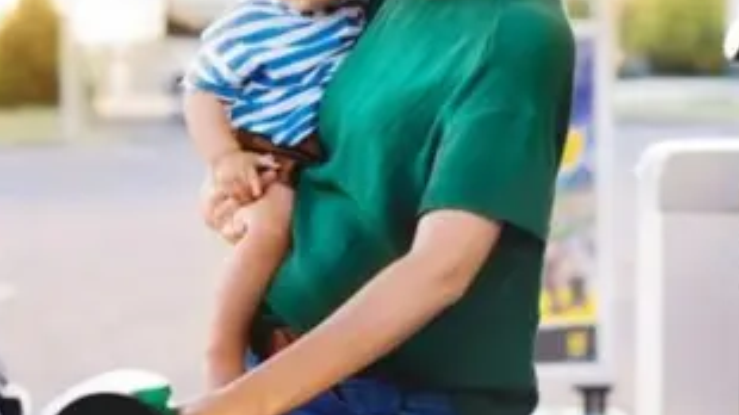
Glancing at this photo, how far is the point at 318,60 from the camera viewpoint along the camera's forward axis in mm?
2434

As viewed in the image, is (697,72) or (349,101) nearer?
(349,101)

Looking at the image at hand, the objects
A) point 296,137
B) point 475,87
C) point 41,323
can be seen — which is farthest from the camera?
point 41,323

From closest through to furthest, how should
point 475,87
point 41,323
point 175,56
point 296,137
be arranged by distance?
point 475,87
point 296,137
point 41,323
point 175,56

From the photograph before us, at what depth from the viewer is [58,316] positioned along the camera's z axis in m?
13.0

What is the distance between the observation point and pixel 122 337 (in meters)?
12.0

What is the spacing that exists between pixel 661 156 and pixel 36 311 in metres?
9.15

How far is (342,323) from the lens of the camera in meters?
1.90

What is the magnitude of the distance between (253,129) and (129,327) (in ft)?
33.0

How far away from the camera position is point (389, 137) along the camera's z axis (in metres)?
2.11

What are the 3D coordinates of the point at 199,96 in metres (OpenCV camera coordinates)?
(-0.20, -0.13, 2.63)

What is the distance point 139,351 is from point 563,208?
472cm

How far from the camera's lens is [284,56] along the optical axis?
8.08 ft

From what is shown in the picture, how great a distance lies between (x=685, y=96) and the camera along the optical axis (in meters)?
29.7

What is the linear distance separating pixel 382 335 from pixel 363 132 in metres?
0.29

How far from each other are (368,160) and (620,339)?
9303mm

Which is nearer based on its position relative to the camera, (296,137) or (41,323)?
(296,137)

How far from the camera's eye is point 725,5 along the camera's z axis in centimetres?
2550

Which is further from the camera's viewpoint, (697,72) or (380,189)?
(697,72)

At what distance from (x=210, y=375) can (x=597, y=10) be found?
4.70 metres

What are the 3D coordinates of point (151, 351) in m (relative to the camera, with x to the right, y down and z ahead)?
(-1.08, 0.72, 11.40)

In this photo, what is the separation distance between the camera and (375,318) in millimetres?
1916

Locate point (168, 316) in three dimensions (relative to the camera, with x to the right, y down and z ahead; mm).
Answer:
(-1144, 616, 13023)
